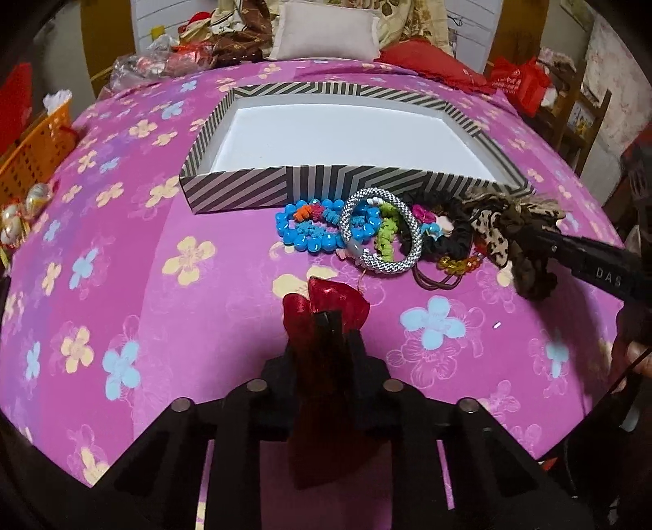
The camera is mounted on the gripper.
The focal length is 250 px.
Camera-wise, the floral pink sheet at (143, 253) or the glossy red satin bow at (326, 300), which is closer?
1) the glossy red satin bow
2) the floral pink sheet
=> 1
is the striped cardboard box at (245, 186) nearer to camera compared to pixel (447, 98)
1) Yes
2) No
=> 1
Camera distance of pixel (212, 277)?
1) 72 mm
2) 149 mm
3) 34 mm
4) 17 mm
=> 2
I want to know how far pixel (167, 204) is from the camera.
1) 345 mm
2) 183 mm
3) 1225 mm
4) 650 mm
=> 2
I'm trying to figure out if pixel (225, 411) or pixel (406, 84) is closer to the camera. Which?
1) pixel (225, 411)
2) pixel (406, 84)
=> 1
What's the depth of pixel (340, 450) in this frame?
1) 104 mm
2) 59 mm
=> 1
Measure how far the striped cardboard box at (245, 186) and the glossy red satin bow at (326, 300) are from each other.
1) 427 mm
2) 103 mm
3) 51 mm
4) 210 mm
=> 2
